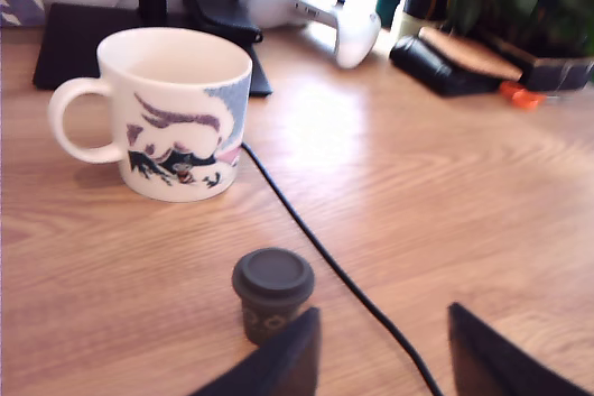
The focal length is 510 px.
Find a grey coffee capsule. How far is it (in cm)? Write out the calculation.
Pixel: (271, 292)
Opposite edges: (241, 308), (305, 260)
Size in the image = sqrt((305 - 241)^2 + (308 - 260)^2) = 80 px
Real size: about 3.4 cm
Distance = focal length * real size / size in the image = 510 * 3.4 / 80 = 21.7 cm
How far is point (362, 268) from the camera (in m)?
0.289
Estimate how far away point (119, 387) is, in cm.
20.3
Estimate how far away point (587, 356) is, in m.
0.268
